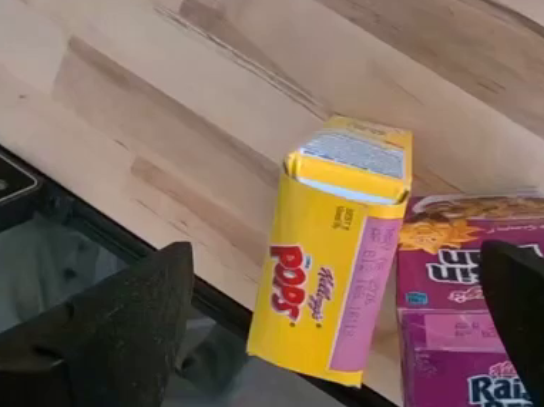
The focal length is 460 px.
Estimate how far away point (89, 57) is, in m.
0.282
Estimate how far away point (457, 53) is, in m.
0.234
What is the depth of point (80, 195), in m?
0.310
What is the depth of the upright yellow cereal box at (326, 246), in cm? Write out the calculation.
Physical size ≈ 3.8 cm
Endpoints: (271, 233), (392, 262)
Apparent size = √((392 - 271)² + (262 - 233)²) = 124 px
Depth = focal length · physical size / apparent size = 460 · 3.8 / 124 = 14.1 cm
